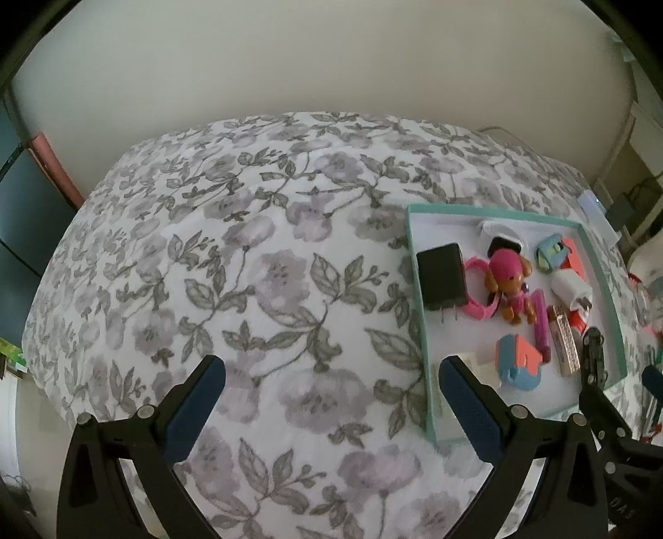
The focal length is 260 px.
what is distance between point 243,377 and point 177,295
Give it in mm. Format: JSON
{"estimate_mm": 131}
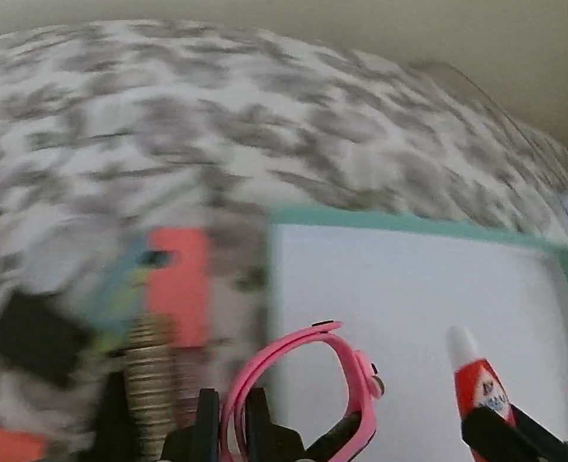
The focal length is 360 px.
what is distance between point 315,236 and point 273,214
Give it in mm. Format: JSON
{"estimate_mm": 39}
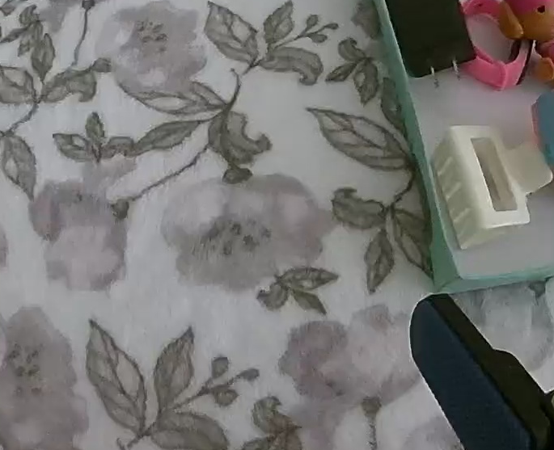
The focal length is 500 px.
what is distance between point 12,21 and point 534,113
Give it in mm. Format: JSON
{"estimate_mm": 320}
